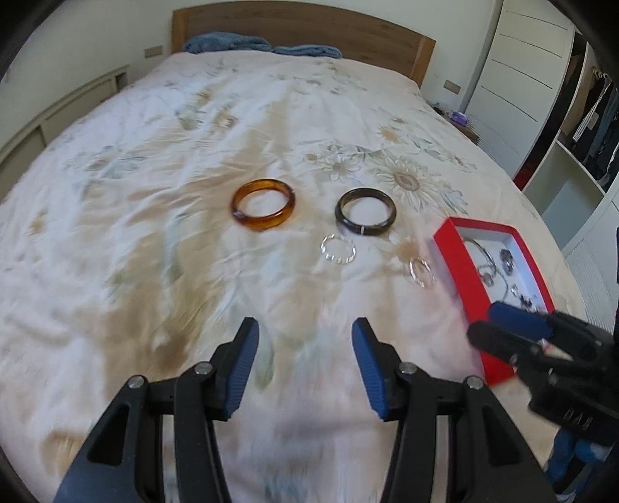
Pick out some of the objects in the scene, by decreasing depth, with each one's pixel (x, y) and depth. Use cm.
purple tissue pack: [459, 117]; 131.1 cm
dark brown bangle: [355, 194]; 30.1 cm
silver bracelet: [488, 278]; 26.1 cm
dark brown bangle: [259, 223]; 25.0 cm
red jewelry box: [462, 259]; 22.7 cm

